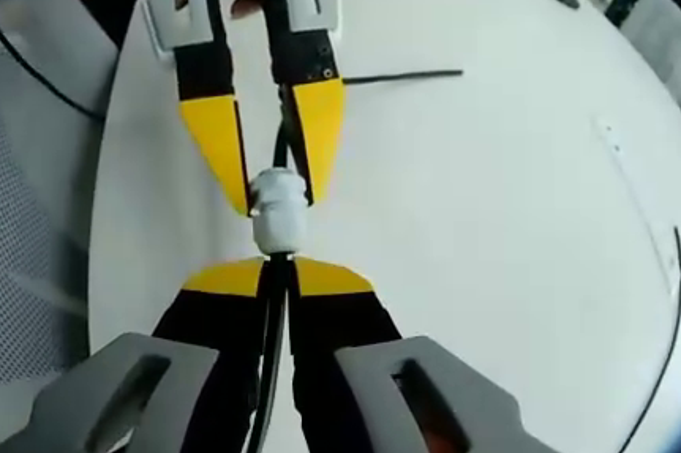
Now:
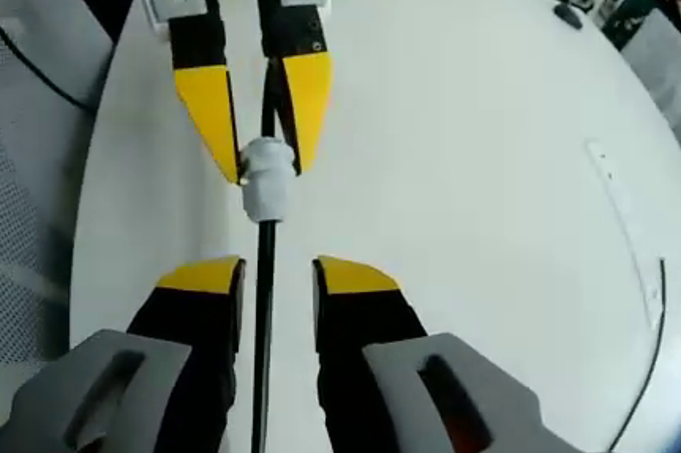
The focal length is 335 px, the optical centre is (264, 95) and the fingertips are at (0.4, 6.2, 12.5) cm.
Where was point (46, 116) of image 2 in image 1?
[54, 125]
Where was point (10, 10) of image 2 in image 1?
[15, 22]
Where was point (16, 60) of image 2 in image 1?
[23, 71]
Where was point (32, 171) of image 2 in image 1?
[42, 178]
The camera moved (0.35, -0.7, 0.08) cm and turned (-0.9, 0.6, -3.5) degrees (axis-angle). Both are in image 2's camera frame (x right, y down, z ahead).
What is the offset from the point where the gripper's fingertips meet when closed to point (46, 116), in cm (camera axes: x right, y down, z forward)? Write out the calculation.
Same point in image 1: (54, 125)
Lens distortion: too large to triangulate
Depth ≈ 23.0 cm
Right of the camera ≈ -17.6 cm
Down from the camera ≈ 1.6 cm
From the fingertips = (right, down, depth) - fingertips = (-17.6, 1.6, 23.0) - (0.4, 6.2, 12.5) = (-18.0, -4.6, 10.5) cm
Between the fingers? no
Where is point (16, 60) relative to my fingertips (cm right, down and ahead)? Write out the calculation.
Same point in image 1: (23, 71)
Lens distortion: too large to triangulate
Depth ≈ 20.8 cm
Right of the camera ≈ -19.3 cm
Down from the camera ≈ -2.7 cm
From the fingertips = (right, down, depth) - fingertips = (-19.3, -2.7, 20.8) - (0.4, 6.2, 12.5) = (-19.7, -8.9, 8.3) cm
Between the fingers? no
